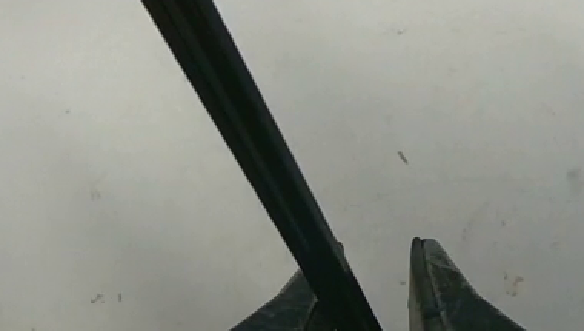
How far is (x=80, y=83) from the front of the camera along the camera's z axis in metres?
0.582

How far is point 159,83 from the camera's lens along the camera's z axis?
0.570 metres

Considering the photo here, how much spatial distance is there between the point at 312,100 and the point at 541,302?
235mm

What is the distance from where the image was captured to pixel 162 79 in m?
0.572

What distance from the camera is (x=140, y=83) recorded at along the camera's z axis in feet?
1.880

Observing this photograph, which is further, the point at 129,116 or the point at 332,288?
the point at 129,116

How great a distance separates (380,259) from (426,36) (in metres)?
0.207

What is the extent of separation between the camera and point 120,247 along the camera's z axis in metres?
0.496

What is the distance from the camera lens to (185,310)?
1.522 ft

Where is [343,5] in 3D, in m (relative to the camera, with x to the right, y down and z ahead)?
(0.047, -0.141, 0.589)

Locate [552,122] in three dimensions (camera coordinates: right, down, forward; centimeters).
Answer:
(20.3, -3.4, 49.8)

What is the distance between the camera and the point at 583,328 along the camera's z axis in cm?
41.4

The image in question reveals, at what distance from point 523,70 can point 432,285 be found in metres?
0.460

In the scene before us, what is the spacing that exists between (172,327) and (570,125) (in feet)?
1.074

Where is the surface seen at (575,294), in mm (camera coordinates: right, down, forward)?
(190, 87, 426)

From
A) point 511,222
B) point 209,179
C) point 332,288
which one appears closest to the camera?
point 332,288

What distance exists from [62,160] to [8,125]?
0.063 m

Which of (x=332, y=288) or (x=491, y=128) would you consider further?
(x=491, y=128)

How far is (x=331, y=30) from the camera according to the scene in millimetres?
577

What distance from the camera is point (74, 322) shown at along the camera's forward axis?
471mm

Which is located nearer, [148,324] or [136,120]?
[148,324]

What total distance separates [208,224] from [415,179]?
155 millimetres

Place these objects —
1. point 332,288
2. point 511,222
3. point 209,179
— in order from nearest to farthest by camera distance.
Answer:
point 332,288 < point 511,222 < point 209,179
